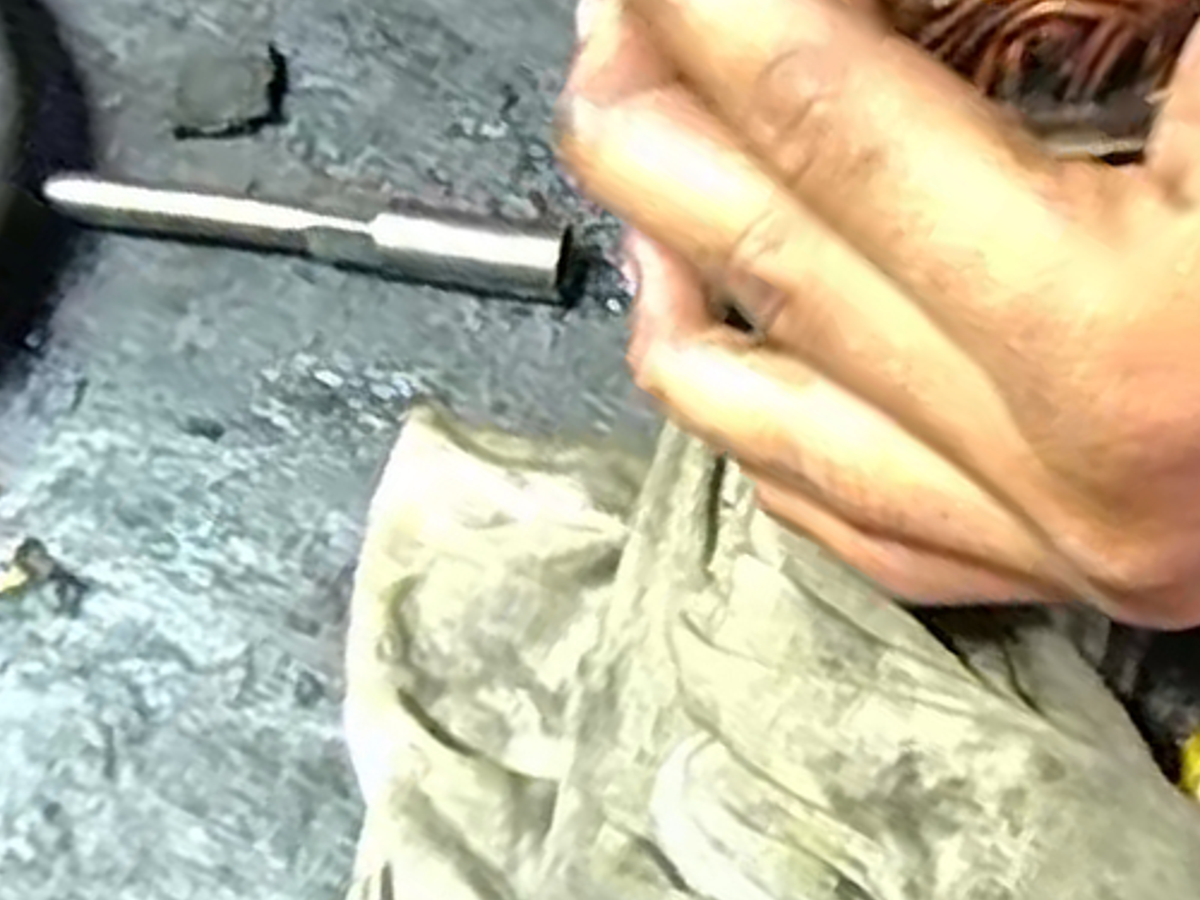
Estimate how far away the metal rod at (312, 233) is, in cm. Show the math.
Edge pixels: (44, 199), (581, 271)
True span ≈ 10.3 cm
Span in the image = √((581 - 44)² + (271 - 199)²) = 542 px
Focal length ≈ 1690 px
Depth = focal length × true span / span in the image = 1690 × 10.3 / 542 = 32.1 cm
